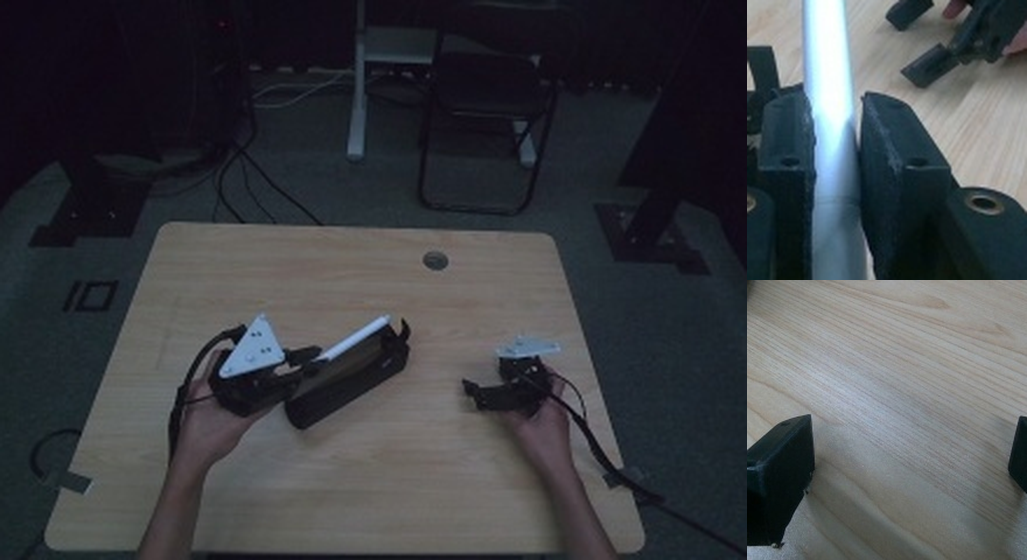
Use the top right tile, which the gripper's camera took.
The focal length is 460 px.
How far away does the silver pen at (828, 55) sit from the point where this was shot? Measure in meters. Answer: 0.131 meters
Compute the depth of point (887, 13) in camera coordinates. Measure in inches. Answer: 17.0 inches
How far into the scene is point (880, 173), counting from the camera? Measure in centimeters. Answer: 8.8 centimeters
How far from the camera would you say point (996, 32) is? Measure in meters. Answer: 0.343 meters
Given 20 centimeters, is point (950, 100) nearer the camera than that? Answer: no
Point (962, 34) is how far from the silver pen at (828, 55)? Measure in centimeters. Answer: 24.0 centimeters
